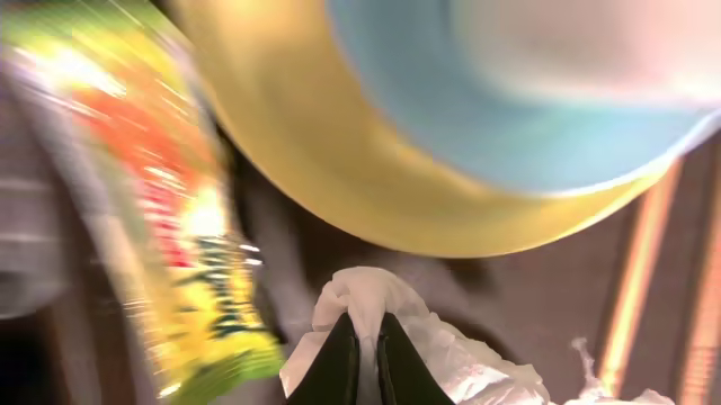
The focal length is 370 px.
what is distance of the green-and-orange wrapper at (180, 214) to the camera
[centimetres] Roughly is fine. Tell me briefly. 12 cm from the camera.
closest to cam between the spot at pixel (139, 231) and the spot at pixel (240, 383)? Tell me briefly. The spot at pixel (139, 231), it seems.
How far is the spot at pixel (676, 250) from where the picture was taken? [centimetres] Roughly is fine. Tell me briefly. About 15 cm.
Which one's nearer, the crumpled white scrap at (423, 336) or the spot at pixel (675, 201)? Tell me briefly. The closer one is the crumpled white scrap at (423, 336).
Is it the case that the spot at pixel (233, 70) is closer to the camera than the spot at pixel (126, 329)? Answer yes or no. Yes
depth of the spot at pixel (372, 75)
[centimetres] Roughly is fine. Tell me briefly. Depth: 13 cm.
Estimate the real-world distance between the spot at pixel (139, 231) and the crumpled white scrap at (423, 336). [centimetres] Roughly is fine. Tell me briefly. It's about 10 cm.
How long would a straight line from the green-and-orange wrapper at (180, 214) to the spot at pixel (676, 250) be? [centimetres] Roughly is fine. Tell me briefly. Approximately 20 cm.
